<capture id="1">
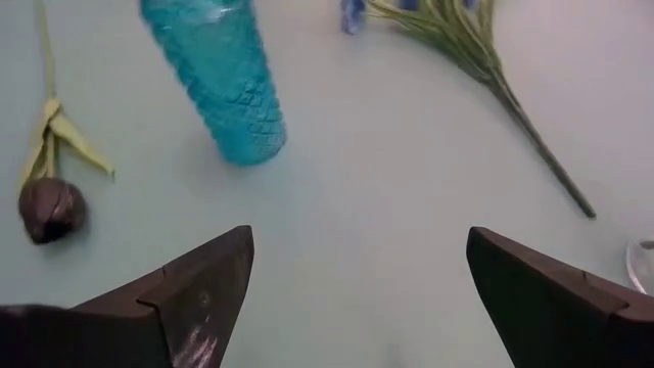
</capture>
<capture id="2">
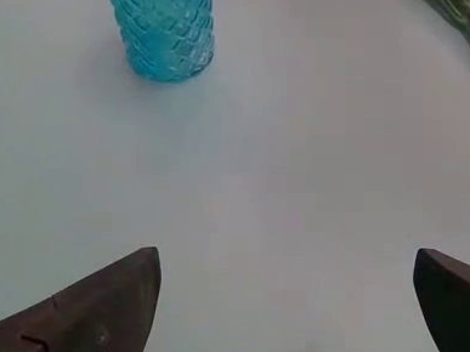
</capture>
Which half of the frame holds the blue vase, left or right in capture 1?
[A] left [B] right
A
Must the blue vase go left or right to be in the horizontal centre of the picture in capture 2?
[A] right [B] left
A
